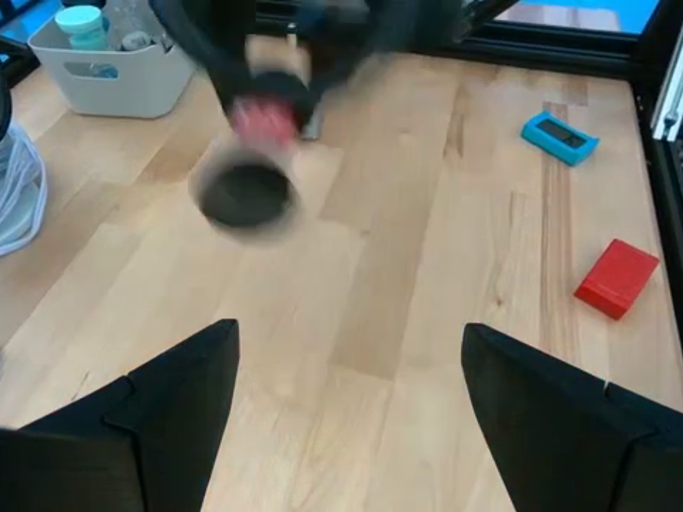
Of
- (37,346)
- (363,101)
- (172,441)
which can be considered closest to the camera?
(172,441)

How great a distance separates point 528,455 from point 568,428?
14mm

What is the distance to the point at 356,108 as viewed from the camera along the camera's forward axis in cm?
51.7

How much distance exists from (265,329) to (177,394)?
0.276m

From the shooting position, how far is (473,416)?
30.5 centimetres

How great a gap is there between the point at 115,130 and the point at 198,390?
49.4 centimetres

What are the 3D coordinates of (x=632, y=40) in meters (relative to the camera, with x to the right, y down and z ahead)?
(0.340, -0.253, 0.566)

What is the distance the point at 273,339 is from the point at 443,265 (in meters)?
0.150

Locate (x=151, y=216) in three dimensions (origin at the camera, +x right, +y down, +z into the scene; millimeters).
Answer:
(-174, -36, 408)

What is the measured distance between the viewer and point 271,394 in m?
0.308

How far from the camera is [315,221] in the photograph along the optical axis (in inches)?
16.11

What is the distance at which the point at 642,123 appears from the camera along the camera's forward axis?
0.516 m

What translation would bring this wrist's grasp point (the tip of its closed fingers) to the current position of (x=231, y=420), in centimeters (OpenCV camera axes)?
(-7.4, 8.8, 18.7)

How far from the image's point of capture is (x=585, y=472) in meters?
0.068

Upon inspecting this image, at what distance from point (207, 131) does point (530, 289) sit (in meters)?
0.353

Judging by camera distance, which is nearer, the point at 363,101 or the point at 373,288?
the point at 373,288

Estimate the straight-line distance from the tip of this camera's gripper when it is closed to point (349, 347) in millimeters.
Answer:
228

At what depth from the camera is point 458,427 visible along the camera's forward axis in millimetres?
300

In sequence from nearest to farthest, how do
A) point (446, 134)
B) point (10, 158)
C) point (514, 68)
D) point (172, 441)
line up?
point (172, 441) → point (10, 158) → point (446, 134) → point (514, 68)

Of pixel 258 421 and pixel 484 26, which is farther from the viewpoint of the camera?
pixel 484 26

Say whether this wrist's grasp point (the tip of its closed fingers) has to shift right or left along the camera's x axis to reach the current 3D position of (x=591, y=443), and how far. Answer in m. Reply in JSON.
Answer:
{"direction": "right", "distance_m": 0.034}

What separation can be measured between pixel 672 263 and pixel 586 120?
7.66 inches

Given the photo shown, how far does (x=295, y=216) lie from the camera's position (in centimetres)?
41.2

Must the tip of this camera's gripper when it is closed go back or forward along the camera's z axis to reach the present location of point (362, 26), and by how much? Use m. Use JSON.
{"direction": "forward", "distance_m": 0.105}

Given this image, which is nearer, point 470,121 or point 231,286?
point 231,286

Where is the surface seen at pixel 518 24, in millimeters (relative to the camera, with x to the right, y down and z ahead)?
(222, -291, 598)

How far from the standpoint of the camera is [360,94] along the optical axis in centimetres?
53.5
